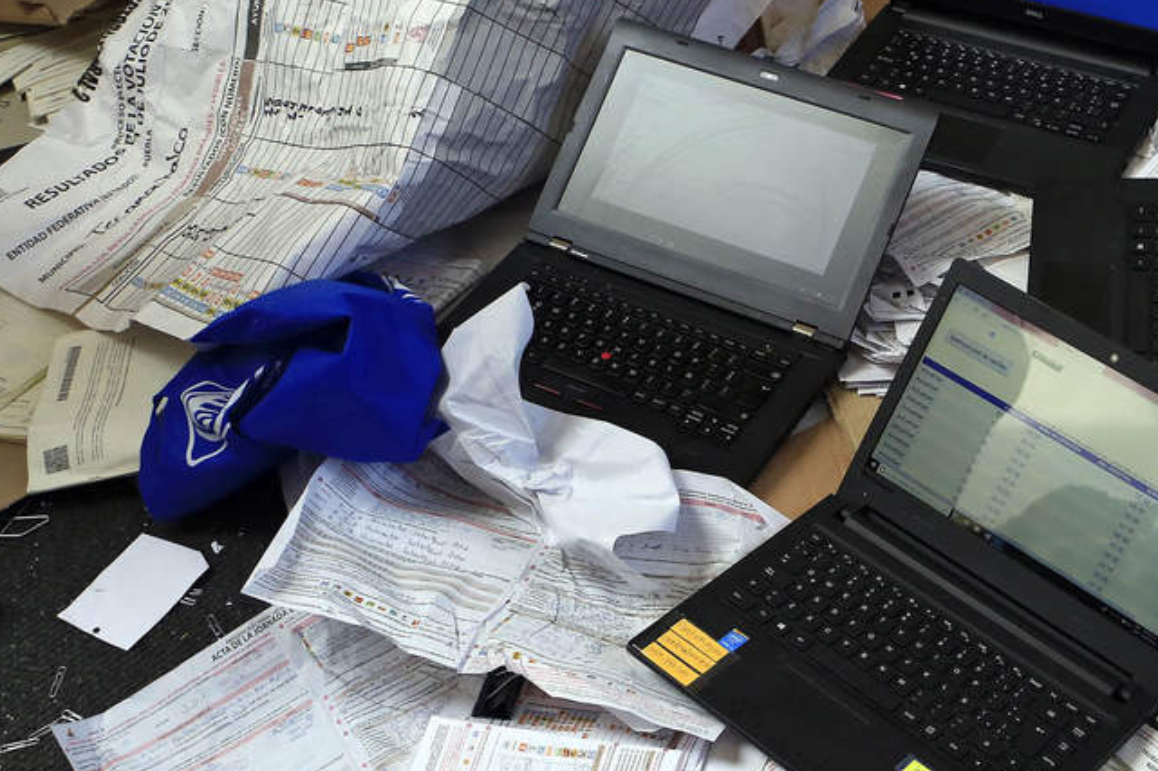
Physically, the laptop keyboard seen at (915, 663) is about 0.29m in length.
The true length of the blue cap, not its pixel size, is 0.26m.
As the crow flies, the laptop with spreadsheet on screen seen at (985, 584) to the printed document seen at (329, 82) is 0.85m.
